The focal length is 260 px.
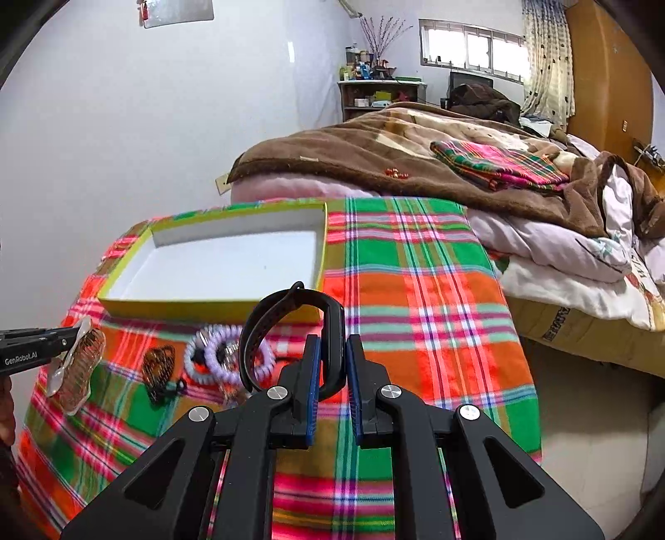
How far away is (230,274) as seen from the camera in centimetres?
26.8

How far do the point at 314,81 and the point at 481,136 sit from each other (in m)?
1.413

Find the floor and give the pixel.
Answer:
(582,416)

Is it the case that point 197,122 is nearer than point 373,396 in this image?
No

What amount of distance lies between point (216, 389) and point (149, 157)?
1056 millimetres

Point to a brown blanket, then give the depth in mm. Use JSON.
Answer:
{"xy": [374, 166], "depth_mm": 527}

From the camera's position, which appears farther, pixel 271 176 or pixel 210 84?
pixel 210 84

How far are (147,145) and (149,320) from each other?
94.3cm

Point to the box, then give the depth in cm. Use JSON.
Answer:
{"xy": [208, 305], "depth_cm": 20.4}

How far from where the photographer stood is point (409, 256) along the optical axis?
266mm

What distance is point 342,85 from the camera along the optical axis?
1.842 m

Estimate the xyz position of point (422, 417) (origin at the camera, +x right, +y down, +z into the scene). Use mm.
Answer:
(25, 39, 60)

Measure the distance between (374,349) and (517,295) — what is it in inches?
15.08

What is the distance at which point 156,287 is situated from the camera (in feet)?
0.875

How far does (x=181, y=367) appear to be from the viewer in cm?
18.8

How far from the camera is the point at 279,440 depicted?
6.1 centimetres

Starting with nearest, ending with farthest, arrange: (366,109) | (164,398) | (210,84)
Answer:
(164,398), (210,84), (366,109)

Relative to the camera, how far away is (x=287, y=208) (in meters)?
0.306

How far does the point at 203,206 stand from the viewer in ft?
3.657

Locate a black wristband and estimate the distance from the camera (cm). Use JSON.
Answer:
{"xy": [287, 308], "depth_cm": 14.4}

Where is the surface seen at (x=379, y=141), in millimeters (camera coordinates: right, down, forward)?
(132, -374, 615)
